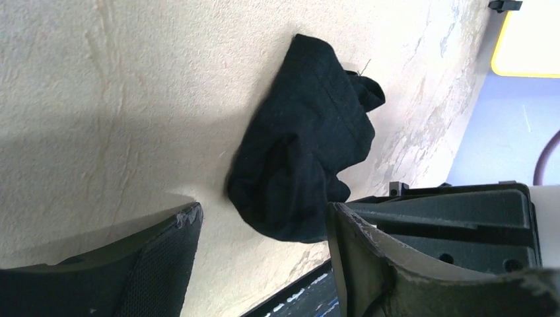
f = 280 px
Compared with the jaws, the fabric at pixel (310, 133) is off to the right.
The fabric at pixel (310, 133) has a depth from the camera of 173 millimetres.
